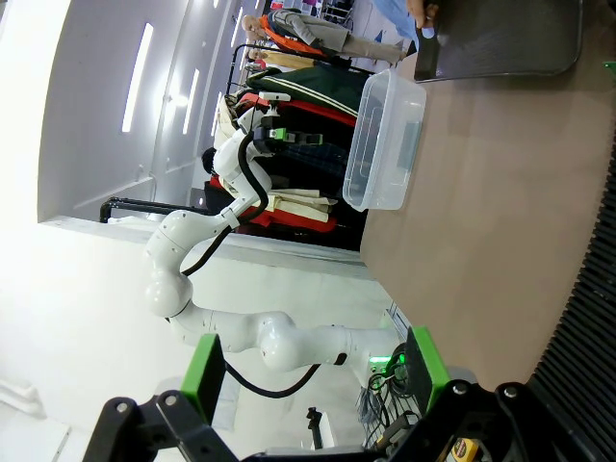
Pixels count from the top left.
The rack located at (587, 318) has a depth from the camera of twenty-five centimetres.
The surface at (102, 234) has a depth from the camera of one hundred eighty-five centimetres.
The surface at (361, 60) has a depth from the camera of three hundred eighty-two centimetres.
